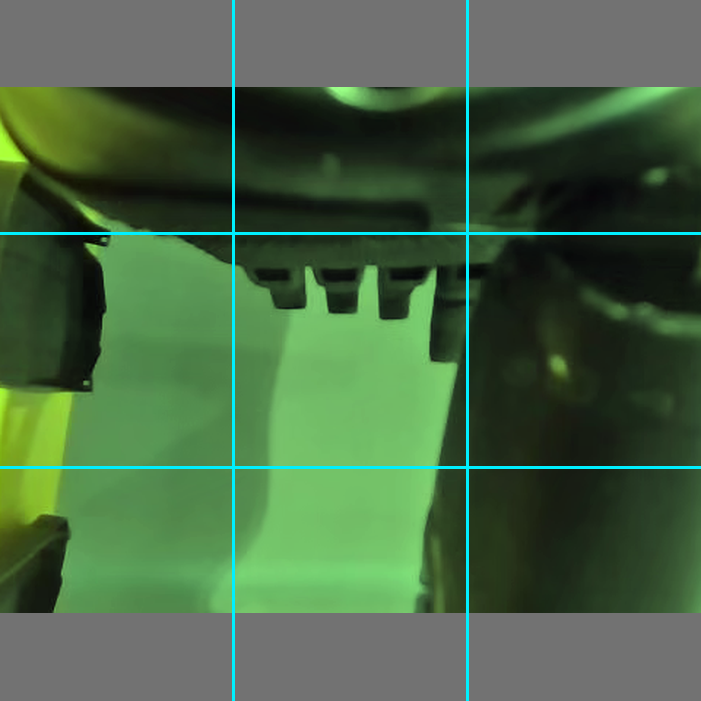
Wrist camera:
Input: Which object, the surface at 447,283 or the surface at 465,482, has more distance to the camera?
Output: The surface at 447,283
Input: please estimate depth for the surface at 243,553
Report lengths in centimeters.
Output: 61.3 cm
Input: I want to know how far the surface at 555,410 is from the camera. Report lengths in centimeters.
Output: 4.8 cm
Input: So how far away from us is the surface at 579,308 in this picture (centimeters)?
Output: 4.6 cm
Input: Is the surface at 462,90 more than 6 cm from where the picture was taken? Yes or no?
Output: No
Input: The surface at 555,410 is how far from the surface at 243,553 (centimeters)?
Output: 65.6 cm
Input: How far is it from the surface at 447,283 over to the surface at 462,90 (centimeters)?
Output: 7.0 cm
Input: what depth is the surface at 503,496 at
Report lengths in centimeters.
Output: 5.4 cm
